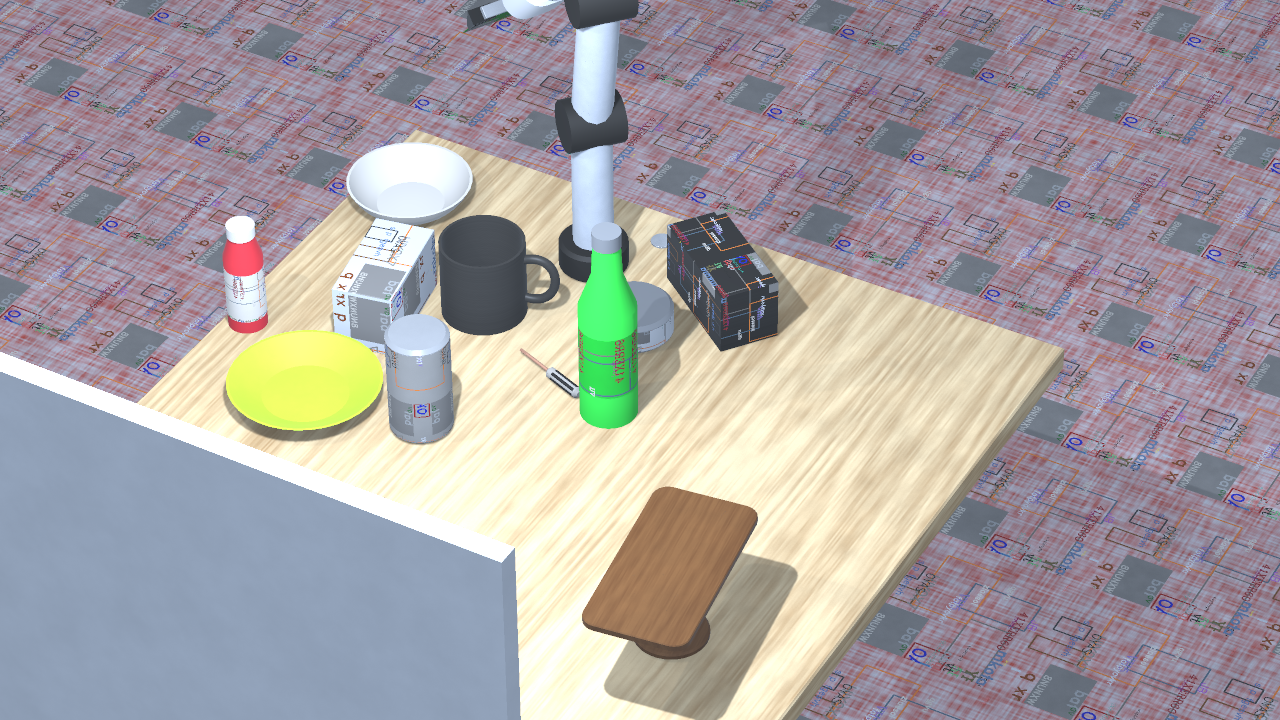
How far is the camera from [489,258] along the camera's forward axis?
433.8 centimetres

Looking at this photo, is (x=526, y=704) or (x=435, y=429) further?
(x=435, y=429)

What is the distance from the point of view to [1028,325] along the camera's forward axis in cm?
533.9

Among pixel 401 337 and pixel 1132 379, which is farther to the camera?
pixel 1132 379

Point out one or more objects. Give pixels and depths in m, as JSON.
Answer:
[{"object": "mug", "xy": [487, 275], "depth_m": 4.241}]

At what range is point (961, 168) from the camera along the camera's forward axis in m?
5.603

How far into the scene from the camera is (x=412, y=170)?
4.495 meters

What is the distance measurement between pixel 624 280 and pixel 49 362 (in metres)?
1.423

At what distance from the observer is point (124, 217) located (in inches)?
217.69

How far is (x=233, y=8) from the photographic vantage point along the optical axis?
591.1 centimetres

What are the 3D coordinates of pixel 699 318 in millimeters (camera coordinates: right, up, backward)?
(62, 44, -4301)

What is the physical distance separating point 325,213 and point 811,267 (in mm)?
1310

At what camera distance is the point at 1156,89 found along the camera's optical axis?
574.2cm

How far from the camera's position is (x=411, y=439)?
13.618ft

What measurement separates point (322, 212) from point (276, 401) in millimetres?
1354

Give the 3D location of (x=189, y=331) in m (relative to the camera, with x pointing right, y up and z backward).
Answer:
(-0.587, 0.037, -5.340)

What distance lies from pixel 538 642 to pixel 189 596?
638 mm

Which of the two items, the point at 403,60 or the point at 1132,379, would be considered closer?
the point at 1132,379
